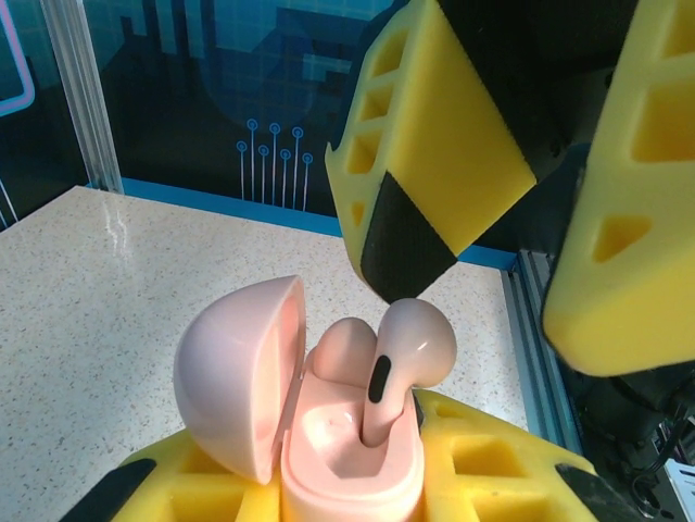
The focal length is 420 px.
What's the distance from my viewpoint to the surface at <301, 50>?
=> 58.6 cm
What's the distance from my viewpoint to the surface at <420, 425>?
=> 7.0 cm
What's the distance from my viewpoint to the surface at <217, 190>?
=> 74.2 cm
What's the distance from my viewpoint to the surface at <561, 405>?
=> 45.0 cm
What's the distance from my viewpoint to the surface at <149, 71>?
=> 64.0 cm
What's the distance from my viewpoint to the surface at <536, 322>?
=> 56.0 cm
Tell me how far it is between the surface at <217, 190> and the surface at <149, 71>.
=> 20.9 cm
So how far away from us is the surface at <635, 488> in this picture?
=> 37.1 cm
